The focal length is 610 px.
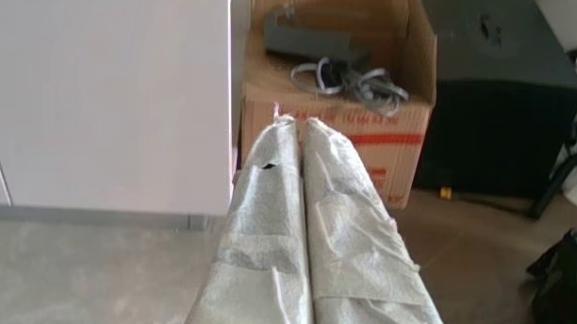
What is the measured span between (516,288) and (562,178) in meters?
0.291

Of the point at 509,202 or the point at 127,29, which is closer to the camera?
the point at 127,29

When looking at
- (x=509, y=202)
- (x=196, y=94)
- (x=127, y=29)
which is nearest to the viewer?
(x=127, y=29)

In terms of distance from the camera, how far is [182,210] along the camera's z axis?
0.949m

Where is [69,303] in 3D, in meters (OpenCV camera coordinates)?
(-0.347, 0.225, 0.931)

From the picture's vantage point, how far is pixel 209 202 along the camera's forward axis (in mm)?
933

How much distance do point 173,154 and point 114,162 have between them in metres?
0.092

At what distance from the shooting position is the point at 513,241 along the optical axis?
1097 mm

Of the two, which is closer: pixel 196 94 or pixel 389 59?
pixel 196 94

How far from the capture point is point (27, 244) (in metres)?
1.023

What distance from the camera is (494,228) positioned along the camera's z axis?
1123mm

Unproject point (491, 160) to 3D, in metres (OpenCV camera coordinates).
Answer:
(0.371, -0.003, 1.129)

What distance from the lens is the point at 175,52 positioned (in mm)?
759

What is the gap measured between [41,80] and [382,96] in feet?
1.725

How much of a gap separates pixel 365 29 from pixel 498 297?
54.1 centimetres

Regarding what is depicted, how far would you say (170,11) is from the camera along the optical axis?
0.723 metres

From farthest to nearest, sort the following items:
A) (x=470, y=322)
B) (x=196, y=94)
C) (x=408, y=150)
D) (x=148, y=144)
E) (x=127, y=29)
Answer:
(x=408, y=150) > (x=470, y=322) > (x=148, y=144) > (x=196, y=94) > (x=127, y=29)

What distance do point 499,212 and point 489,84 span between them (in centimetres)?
26.6

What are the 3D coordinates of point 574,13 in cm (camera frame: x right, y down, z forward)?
(63.5, -33.1, 138.6)

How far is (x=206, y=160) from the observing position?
876mm

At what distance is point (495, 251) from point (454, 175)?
0.162m

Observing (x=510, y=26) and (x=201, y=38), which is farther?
(x=510, y=26)

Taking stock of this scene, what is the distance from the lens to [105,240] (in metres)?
1.041
